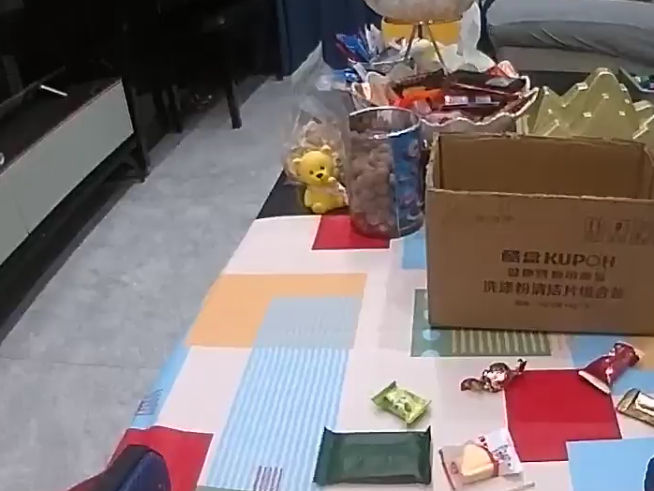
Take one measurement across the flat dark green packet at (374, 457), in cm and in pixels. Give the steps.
Physical span ≈ 9.2 cm
Opposite edges: (316, 458), (431, 457)
Apparent span = √((431 − 316)² + (458 − 457)²) = 115 px
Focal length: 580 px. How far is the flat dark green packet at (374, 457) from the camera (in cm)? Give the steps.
Distance from the camera = focal length × physical span ÷ apparent span = 580 × 9.2 ÷ 115 = 46.4 cm
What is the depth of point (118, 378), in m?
1.114
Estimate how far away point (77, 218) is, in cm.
164.2
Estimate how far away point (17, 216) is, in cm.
122.8
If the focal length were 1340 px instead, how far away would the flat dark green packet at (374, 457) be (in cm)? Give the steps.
Distance from the camera = focal length × physical span ÷ apparent span = 1340 × 9.2 ÷ 115 = 107.2 cm
